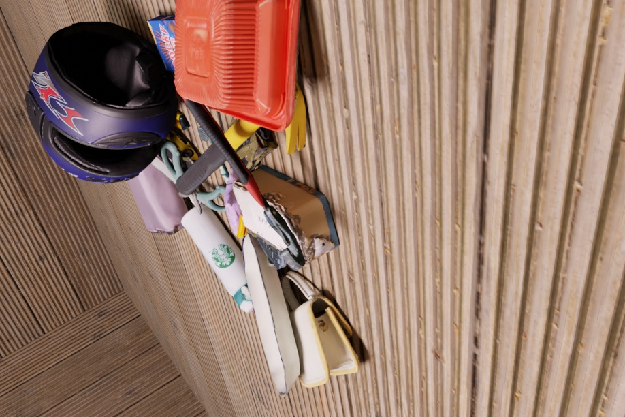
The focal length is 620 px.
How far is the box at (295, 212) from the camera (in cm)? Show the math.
Edge pixels: (254, 169), (316, 258)
True span parallel to the image plane ≈ 14.8 cm
Apparent span = √((316 − 254)² + (258 − 169)²) = 108 px
Distance = focal length × true span ÷ apparent span = 620 × 14.8 ÷ 108 = 85.0 cm
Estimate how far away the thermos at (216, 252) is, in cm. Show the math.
Edge pixels: (186, 212), (252, 310)
True span parallel to the image plane ≈ 22.5 cm
Apparent span = √((252 − 186)² + (310 − 212)²) = 118 px
Distance = focal length × true span ÷ apparent span = 620 × 22.5 ÷ 118 = 118.2 cm
